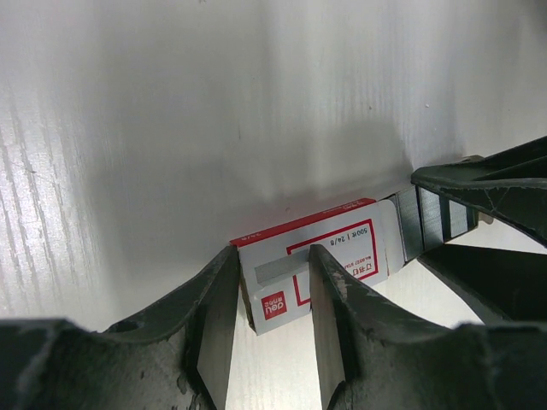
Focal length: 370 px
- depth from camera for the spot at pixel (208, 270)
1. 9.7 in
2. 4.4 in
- 2
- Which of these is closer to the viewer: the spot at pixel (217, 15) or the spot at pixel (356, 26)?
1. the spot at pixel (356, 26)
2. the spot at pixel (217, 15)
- 2
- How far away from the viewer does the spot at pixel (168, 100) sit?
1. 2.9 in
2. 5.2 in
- 2
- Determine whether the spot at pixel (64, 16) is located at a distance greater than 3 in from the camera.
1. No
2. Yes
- 2
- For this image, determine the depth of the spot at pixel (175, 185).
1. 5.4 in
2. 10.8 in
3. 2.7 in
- 1
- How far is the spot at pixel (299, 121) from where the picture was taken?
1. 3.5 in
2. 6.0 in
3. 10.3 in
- 2
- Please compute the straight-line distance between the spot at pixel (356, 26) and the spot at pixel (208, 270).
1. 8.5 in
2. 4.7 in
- 2
